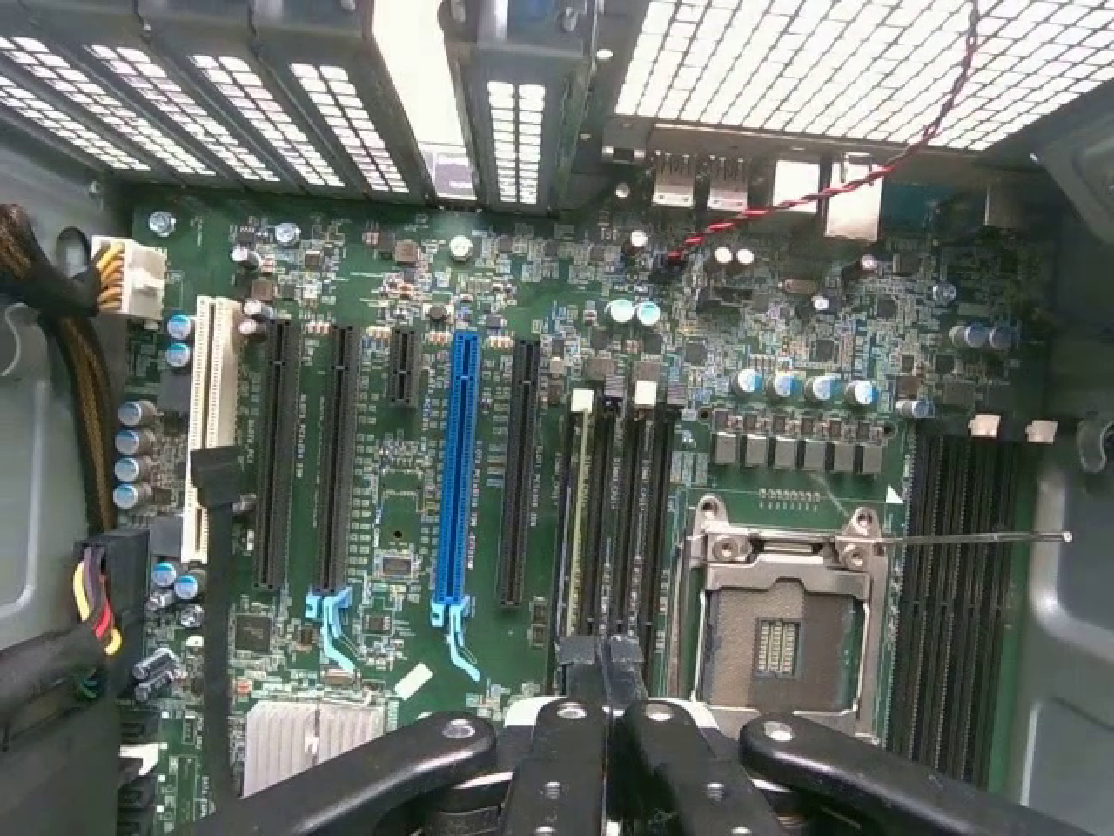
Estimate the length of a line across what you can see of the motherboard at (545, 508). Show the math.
Real span ≈ 27.4 cm
Opposite edges: (124, 512), (909, 506)
Apparent span = √((909 − 124)² + (512 − 506)²) = 785 px
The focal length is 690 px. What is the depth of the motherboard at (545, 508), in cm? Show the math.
Depth = focal length × real span ÷ apparent span = 690 × 27.4 ÷ 785 = 24.1 cm
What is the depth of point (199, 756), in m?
0.24
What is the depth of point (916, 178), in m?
0.22
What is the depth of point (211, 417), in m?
0.22
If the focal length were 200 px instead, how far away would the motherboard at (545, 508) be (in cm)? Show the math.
Depth = focal length × real span ÷ apparent span = 200 × 27.4 ÷ 785 = 7.0 cm
